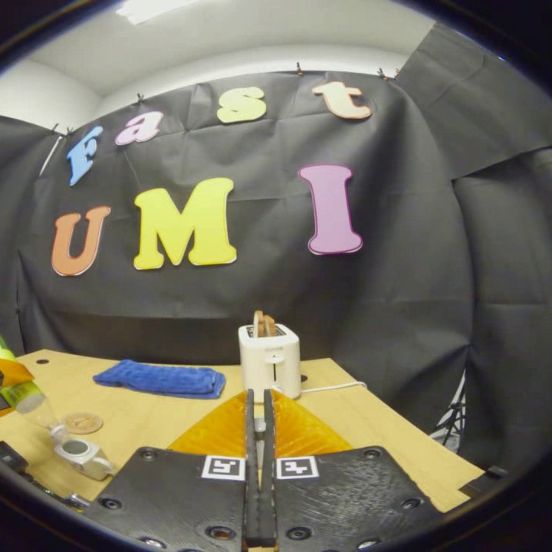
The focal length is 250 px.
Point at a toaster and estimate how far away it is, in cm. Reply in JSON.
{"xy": [267, 353], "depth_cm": 45.3}
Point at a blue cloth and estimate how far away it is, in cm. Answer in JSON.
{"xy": [162, 380], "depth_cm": 54.3}
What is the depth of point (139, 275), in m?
0.71
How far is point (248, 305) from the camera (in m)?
0.68
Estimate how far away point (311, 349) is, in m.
0.70
